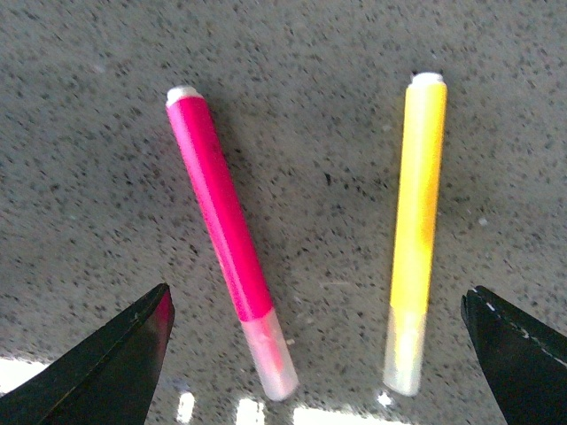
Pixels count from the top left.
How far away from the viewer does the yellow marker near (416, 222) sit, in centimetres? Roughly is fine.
Close to 14 cm.
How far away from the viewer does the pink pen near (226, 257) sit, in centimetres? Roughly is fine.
Close to 14 cm.
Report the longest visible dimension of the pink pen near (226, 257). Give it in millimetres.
About 136 mm, I think.
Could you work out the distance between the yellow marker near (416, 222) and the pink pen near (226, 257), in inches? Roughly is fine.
Roughly 3 in.
